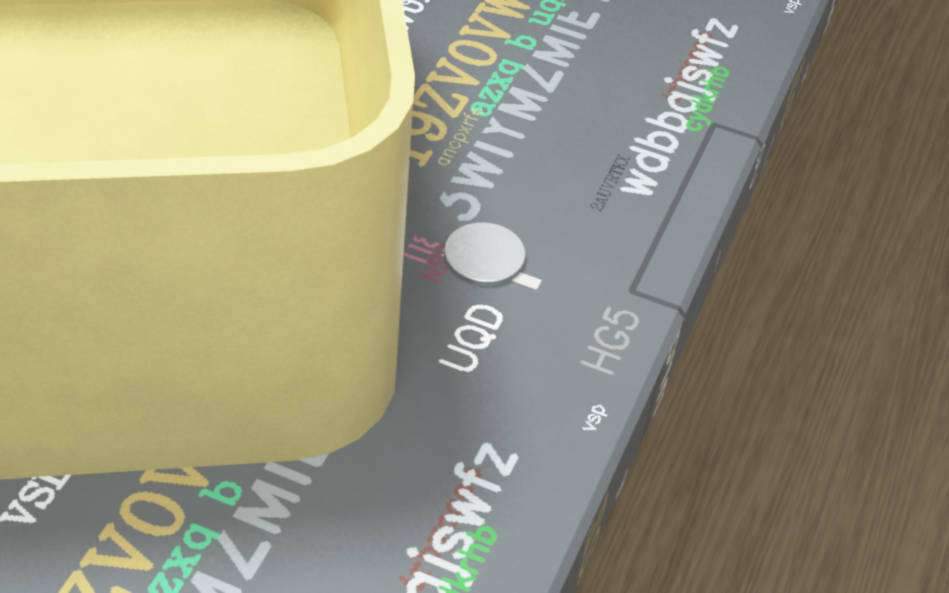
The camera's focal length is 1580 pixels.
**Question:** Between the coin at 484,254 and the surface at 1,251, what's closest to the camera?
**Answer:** surface at 1,251

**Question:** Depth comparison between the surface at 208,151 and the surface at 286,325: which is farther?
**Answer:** surface at 208,151

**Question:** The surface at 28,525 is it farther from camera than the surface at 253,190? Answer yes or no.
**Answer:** Yes

